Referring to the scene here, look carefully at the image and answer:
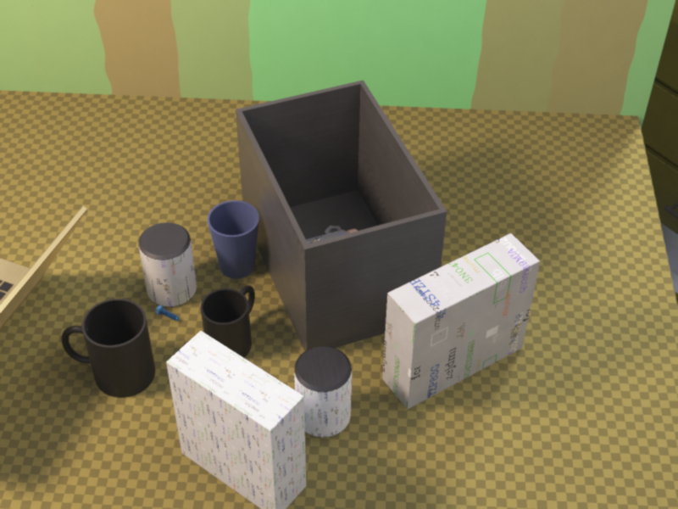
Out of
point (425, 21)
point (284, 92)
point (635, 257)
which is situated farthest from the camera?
point (284, 92)

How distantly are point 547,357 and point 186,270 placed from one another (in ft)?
1.74

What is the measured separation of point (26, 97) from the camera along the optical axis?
1.97 meters

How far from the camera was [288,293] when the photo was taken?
1.58 meters

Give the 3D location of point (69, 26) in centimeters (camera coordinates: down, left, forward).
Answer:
(-38.6, 45.8, 187.5)

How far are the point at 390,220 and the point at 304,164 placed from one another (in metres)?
0.16

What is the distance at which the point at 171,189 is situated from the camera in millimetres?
1809

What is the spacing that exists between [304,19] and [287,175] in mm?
291

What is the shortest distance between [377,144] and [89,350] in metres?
0.52

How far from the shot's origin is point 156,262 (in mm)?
1562

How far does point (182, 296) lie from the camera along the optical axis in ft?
5.33

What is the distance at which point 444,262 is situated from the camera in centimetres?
170.2

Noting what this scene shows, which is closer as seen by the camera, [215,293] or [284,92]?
[215,293]

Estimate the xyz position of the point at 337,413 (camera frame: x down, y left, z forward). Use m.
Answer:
(0.208, 0.002, 1.445)

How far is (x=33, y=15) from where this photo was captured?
1863 millimetres

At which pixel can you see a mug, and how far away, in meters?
[229, 310], 1.579 meters

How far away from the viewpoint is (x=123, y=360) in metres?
1.47

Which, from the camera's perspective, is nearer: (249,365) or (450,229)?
(249,365)
